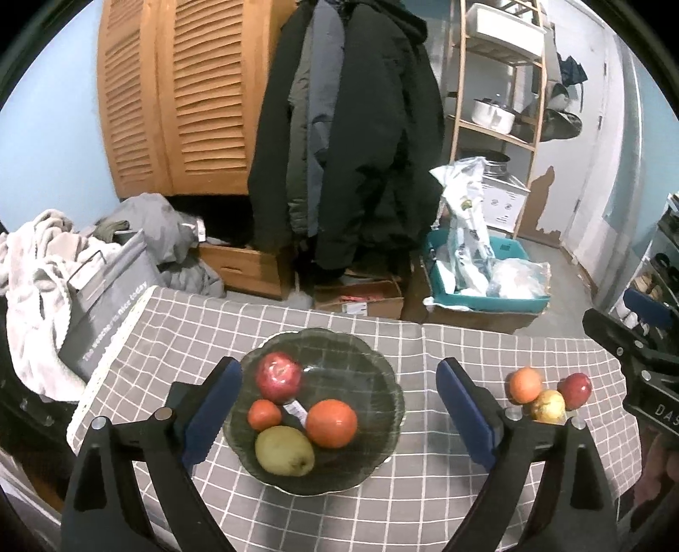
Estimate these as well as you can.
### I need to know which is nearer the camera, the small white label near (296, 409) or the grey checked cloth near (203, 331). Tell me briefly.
Looks like the small white label.

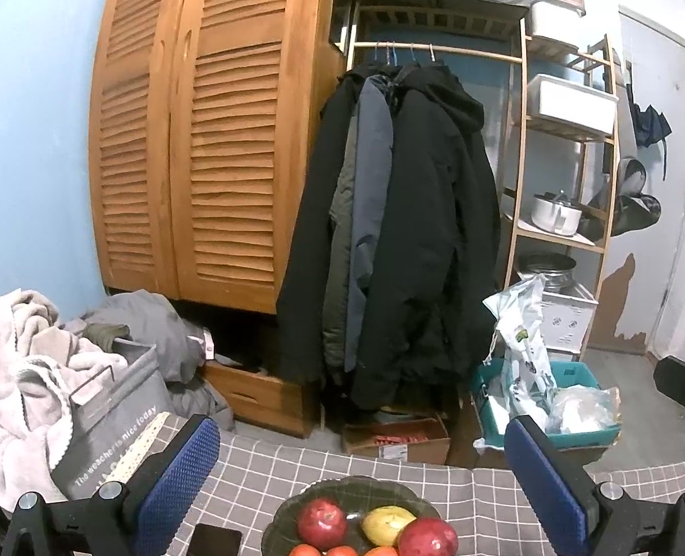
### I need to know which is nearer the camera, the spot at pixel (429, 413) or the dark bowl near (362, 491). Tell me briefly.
Looks like the dark bowl near (362, 491).

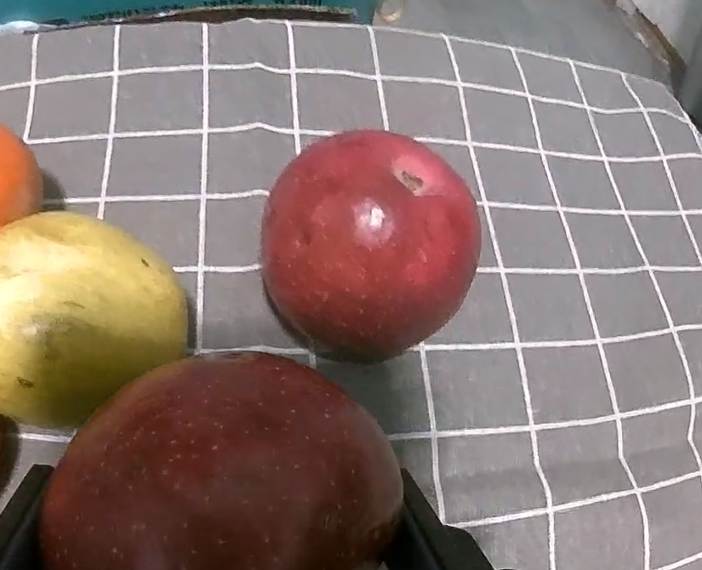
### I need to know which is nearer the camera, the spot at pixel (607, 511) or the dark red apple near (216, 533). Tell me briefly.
Looks like the dark red apple near (216, 533).

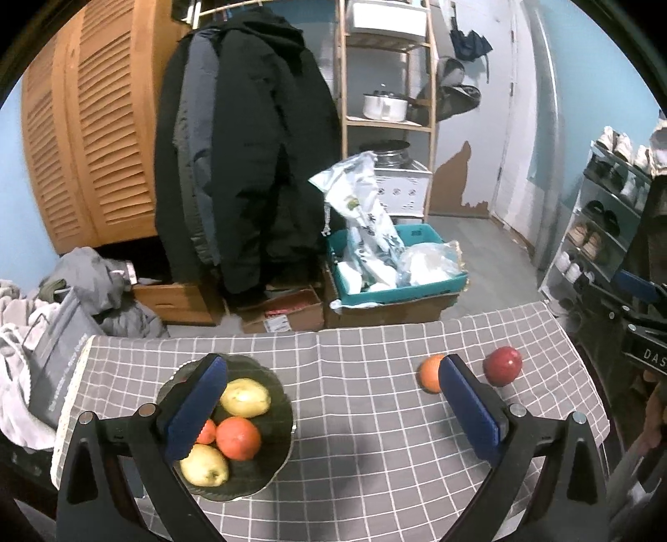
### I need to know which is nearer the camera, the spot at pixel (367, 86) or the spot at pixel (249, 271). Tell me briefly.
Looks like the spot at pixel (249, 271).

